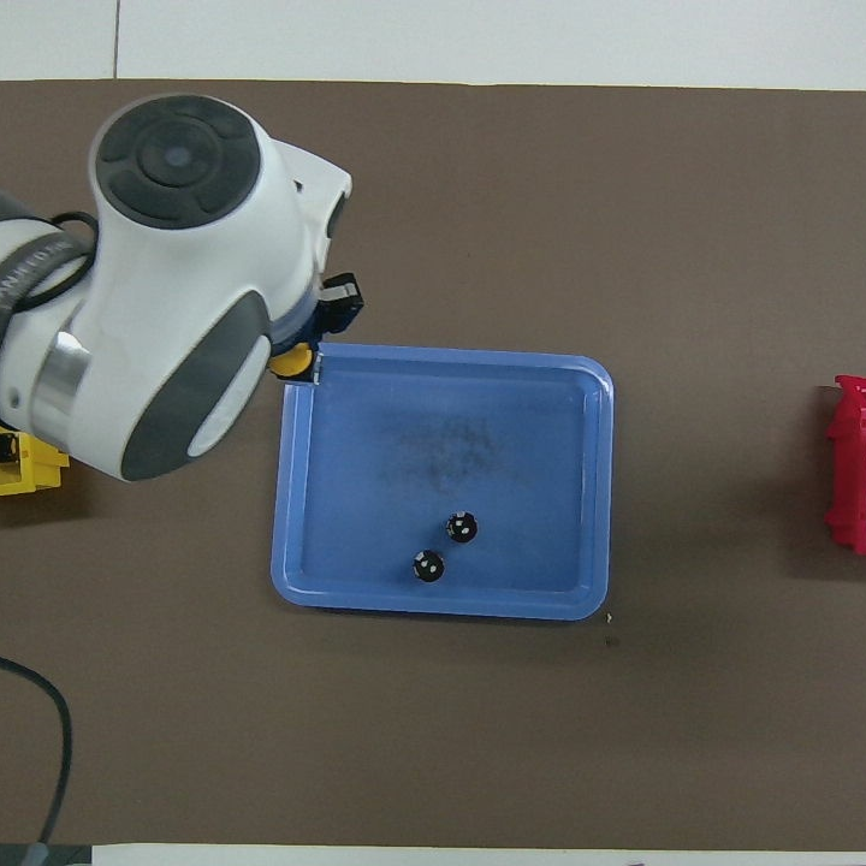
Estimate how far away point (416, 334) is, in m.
0.872
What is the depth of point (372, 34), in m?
0.911
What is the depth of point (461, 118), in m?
0.892
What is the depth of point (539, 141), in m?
0.890
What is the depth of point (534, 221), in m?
0.885
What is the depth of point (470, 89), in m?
0.895
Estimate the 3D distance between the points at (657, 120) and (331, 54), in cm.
36.4
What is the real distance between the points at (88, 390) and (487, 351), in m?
0.527
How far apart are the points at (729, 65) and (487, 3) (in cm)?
27.6
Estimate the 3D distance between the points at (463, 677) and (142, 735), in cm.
32.3
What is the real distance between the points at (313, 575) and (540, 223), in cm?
44.2
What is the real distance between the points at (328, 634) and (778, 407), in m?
0.519
